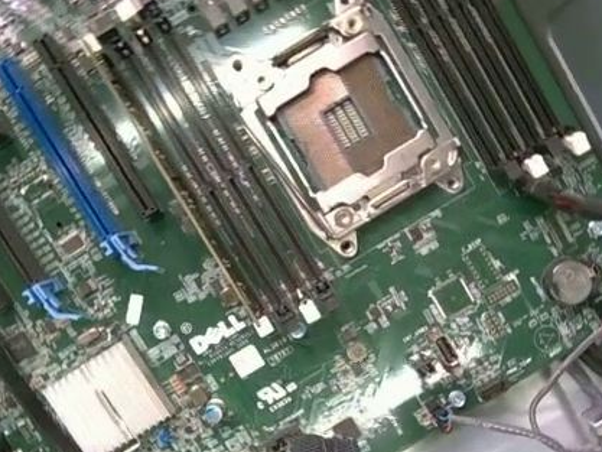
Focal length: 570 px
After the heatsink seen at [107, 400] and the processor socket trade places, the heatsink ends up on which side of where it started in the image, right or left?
right
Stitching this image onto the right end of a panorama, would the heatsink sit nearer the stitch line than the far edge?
yes
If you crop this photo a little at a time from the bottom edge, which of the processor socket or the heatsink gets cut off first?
the heatsink
